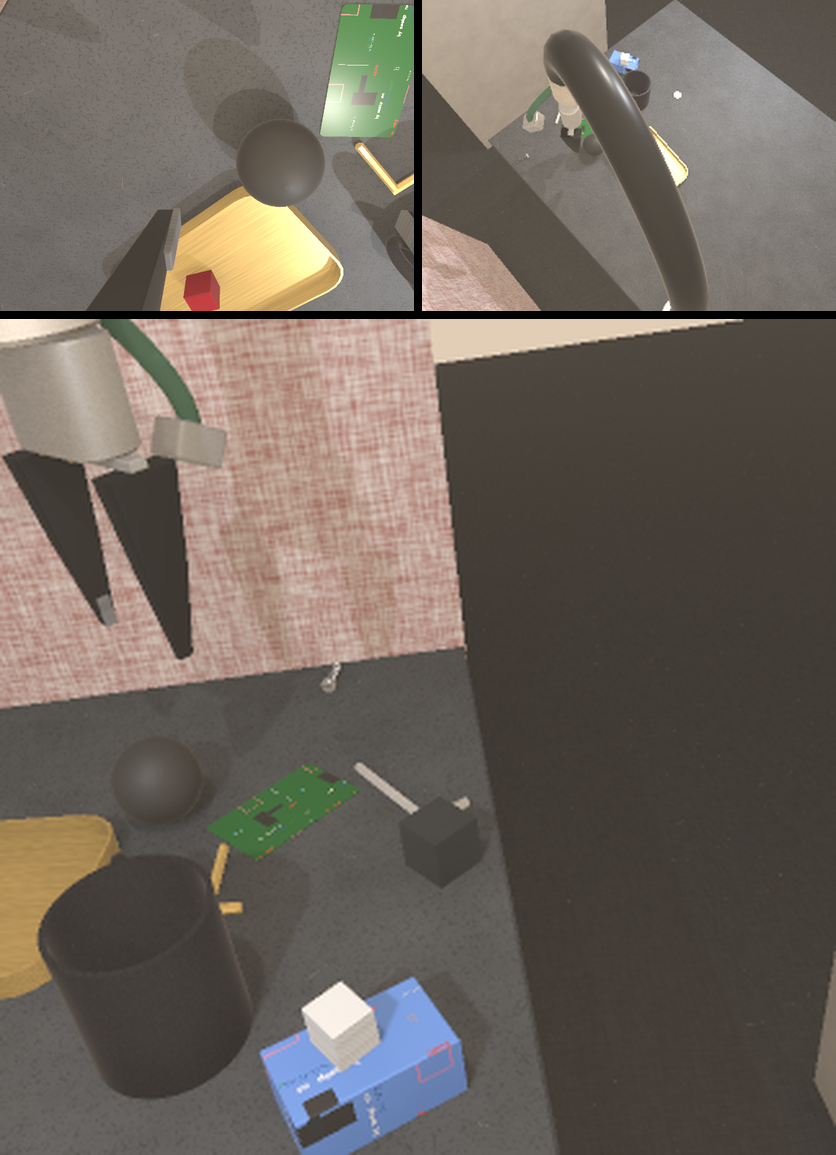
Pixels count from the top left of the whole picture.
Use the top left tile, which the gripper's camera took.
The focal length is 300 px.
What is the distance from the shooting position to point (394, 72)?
0.185 meters

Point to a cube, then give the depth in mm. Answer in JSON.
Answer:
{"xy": [202, 292], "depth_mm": 261}

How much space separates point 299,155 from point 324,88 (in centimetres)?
6.0

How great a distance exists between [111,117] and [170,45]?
66 mm

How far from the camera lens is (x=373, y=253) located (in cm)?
26.4

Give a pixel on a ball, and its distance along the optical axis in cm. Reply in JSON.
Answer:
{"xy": [280, 162], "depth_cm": 16.3}

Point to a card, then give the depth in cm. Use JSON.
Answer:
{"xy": [372, 69], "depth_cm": 18.4}

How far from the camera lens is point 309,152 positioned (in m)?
0.165

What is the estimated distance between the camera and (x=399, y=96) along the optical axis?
0.192 meters

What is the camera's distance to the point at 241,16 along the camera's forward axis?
176 mm

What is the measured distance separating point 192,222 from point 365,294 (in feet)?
0.642

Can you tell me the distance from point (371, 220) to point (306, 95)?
0.131m

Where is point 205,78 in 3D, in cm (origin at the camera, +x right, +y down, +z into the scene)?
(-0.1, -5.1, 19.6)

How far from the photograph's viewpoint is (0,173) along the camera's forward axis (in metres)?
0.242

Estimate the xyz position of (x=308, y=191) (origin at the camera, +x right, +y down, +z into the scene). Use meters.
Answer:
(0.060, 0.021, 0.171)

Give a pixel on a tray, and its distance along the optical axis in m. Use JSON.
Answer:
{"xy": [249, 263], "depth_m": 0.273}

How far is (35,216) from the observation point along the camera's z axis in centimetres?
26.2

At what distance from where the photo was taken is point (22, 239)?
0.276m
